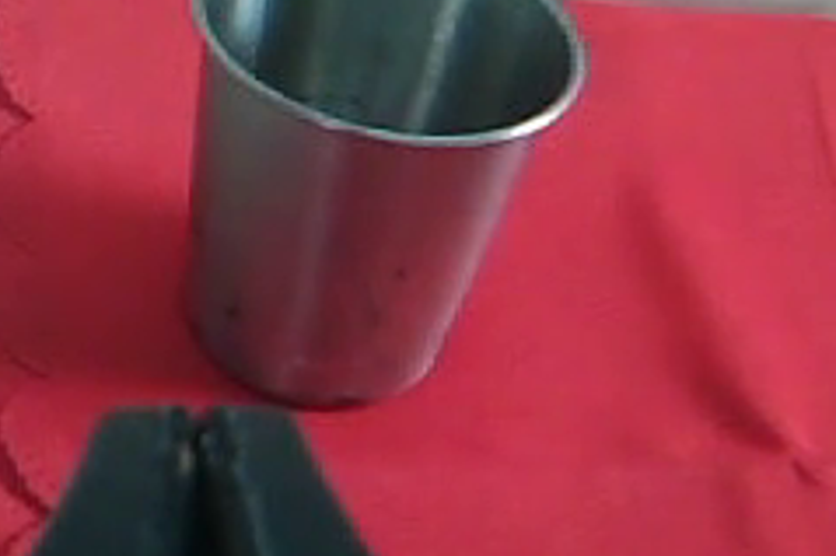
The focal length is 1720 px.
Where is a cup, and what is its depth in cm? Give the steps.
Pixel: (376, 155)
Opposite edges: (195, 159), (527, 163)
Apparent size = √((527 - 195)² + (163 - 159)²) = 332 px
Physical size ≈ 6.3 cm
Distance = focal length × physical size / apparent size = 1720 × 6.3 / 332 = 32.6 cm
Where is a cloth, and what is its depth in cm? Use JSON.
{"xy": [26, 243], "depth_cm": 37.8}
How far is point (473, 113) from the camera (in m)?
0.35
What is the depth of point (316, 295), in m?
0.33
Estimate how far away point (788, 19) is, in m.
0.47
